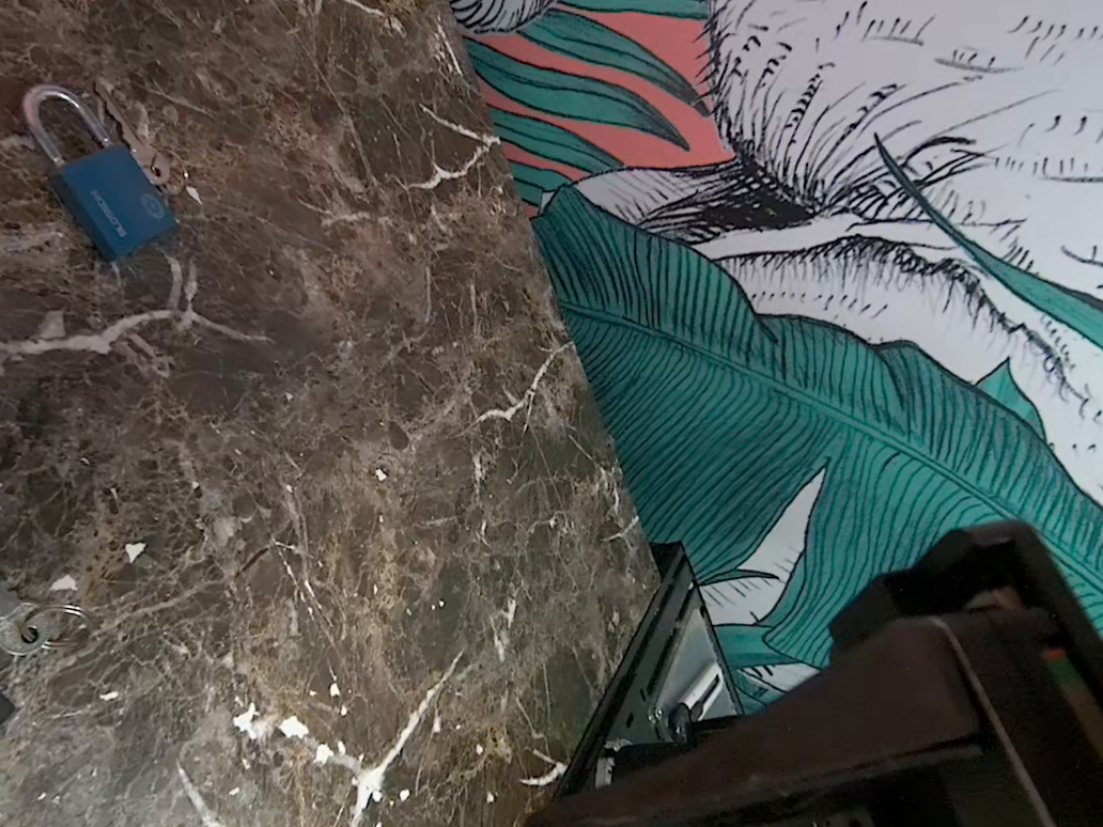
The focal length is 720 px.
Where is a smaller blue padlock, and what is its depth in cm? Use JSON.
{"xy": [113, 202], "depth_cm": 28.6}
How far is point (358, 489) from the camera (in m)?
0.387
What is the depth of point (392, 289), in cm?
45.2
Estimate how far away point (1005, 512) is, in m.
0.630
